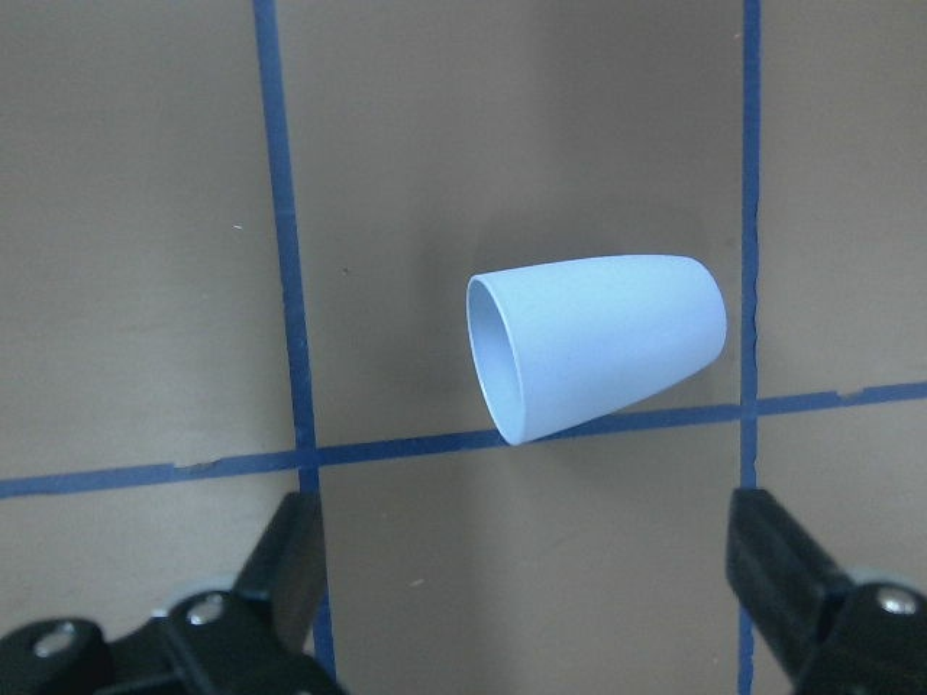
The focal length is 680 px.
### check: width of the cup < 100 mm? Return a boolean.
True

### What's the biggest dimension of the cup?
119 mm

### distance camera the cup
280 mm

